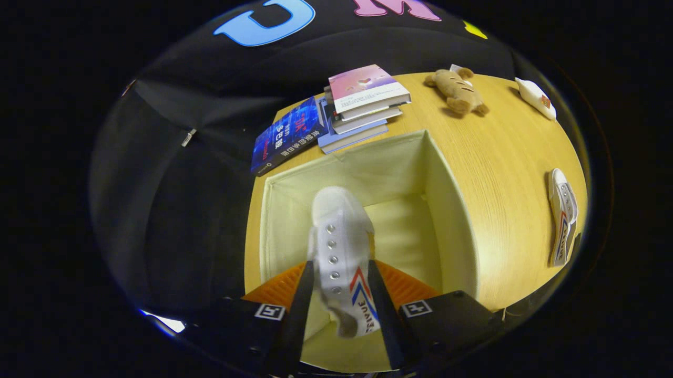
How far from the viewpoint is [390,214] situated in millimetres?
285

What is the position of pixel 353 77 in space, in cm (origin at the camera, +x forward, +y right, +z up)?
(34.7, 3.2, 35.5)

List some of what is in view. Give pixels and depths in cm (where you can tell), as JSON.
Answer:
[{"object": "open storage box", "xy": [451, 210], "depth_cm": 13.7}, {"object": "plush toy", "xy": [457, 90], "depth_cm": 25.4}, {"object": "white shoe", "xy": [342, 247]}]

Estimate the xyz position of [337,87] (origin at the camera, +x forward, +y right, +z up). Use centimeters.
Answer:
(34.5, -0.7, 30.7)

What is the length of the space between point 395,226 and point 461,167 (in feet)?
0.61

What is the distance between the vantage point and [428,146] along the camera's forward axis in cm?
14.8

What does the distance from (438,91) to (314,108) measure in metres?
0.35

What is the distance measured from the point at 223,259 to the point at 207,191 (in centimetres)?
37.3

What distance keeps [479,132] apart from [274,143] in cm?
50.9

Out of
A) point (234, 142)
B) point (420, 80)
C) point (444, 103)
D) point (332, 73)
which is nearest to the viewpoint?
point (444, 103)

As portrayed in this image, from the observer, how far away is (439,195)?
172 mm

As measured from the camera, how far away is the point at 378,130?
34.5cm

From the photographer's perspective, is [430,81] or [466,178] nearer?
[466,178]

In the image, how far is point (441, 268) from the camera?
0.709ft

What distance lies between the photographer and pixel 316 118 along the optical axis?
0.35 meters

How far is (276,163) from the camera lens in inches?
17.04

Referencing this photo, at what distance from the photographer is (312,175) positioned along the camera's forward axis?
18.8cm

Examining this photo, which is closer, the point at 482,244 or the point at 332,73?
the point at 482,244
